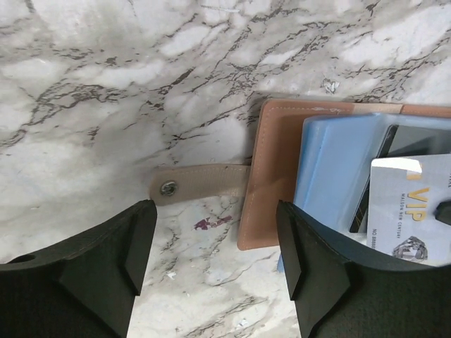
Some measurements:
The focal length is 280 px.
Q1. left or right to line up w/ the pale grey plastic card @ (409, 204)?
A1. right

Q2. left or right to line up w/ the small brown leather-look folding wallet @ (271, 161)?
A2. right

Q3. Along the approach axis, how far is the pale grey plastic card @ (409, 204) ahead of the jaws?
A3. approx. 22 mm

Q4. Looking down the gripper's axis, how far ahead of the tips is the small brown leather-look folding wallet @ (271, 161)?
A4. approx. 31 mm

